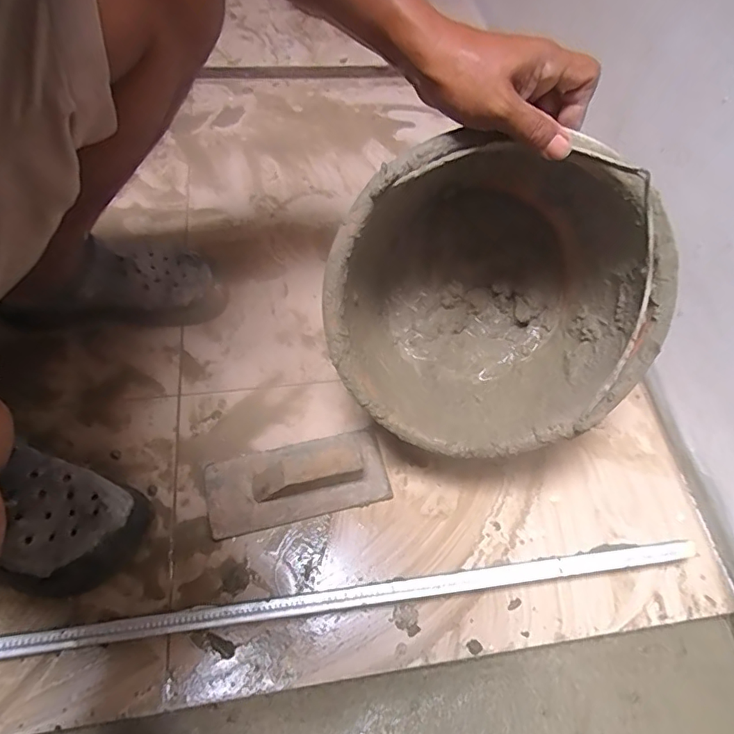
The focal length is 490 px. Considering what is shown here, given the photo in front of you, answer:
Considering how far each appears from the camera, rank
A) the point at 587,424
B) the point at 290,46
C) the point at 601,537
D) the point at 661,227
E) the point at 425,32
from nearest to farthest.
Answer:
the point at 425,32
the point at 661,227
the point at 587,424
the point at 601,537
the point at 290,46

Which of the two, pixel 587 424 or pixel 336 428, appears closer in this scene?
pixel 587 424

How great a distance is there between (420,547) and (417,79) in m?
0.415

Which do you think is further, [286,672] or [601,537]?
[601,537]

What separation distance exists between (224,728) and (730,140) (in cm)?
70.5

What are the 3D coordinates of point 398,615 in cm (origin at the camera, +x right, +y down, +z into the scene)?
(3.0, 23.3, 46.4)

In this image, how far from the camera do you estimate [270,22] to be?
899 millimetres

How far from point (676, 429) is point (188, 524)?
538 millimetres

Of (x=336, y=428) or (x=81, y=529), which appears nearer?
(x=81, y=529)

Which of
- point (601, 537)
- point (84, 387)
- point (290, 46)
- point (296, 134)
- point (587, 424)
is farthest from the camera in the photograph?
point (290, 46)

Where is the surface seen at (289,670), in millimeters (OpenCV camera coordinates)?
(-69, 267, 435)

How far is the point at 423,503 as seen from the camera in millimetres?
518

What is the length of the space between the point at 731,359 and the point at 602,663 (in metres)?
0.322

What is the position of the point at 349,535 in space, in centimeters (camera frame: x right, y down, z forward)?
(-1.8, 17.0, 49.9)

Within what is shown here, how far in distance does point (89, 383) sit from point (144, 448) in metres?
0.111

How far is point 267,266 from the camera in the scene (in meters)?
0.661

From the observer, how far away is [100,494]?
45.6 centimetres

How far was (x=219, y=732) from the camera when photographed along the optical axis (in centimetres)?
44.3

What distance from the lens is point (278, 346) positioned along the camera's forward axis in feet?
1.977

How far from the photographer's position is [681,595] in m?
0.489

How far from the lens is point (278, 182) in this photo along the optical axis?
734mm

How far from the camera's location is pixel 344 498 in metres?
0.513

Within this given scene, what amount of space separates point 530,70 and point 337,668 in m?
0.497
